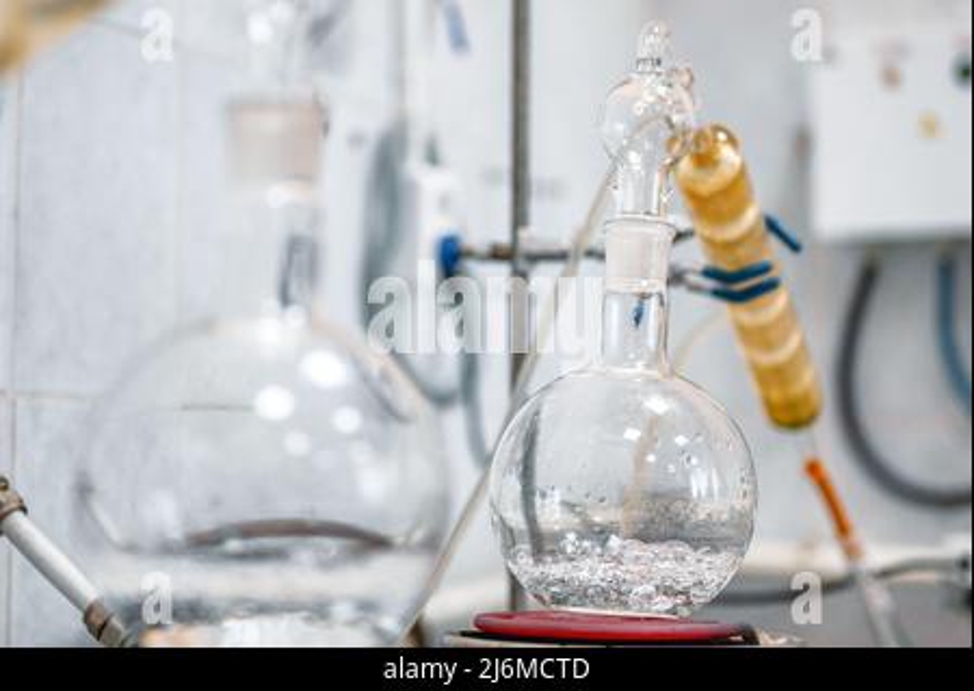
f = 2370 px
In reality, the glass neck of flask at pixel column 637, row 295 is 3 cm wide.
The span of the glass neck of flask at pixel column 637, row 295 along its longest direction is 7 cm.
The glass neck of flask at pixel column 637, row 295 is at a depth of 117 cm.
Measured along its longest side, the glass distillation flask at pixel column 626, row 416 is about 28 cm.
